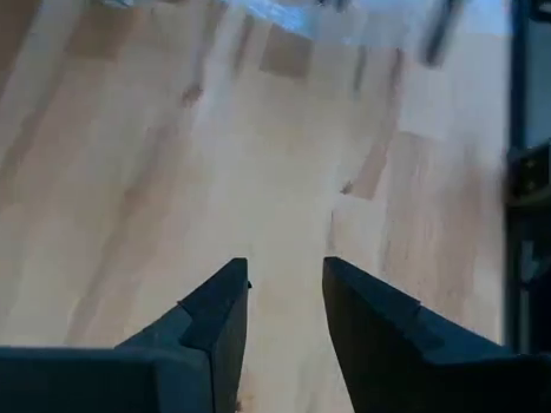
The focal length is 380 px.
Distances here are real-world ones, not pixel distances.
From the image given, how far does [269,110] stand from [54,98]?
0.187 meters

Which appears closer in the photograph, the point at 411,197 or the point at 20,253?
the point at 20,253

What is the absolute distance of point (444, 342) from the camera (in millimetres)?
63

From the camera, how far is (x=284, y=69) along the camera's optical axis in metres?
0.354

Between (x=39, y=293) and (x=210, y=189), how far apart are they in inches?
5.88

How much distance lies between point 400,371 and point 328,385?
0.230 meters

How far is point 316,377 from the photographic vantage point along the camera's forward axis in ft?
0.888

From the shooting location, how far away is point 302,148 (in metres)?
0.330

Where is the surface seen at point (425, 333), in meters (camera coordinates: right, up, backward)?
(0.025, -0.021, -0.066)

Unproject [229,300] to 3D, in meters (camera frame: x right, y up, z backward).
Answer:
(-0.010, -0.019, -0.078)

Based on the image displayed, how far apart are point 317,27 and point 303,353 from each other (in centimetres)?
29.6

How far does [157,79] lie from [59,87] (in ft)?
0.281

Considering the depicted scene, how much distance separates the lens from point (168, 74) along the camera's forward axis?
1.105ft

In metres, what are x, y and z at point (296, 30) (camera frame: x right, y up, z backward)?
(0.020, 0.169, -0.371)

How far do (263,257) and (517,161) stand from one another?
22.1 centimetres

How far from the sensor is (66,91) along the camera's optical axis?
31.9 cm

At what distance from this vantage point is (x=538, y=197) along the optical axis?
29.8cm

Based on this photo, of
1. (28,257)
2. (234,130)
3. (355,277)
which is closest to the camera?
(355,277)

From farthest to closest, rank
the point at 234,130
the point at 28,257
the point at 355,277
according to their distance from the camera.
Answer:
1. the point at 234,130
2. the point at 28,257
3. the point at 355,277

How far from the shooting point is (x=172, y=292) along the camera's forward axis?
277mm

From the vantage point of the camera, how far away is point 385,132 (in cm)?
34.5

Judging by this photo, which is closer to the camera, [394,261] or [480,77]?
[394,261]
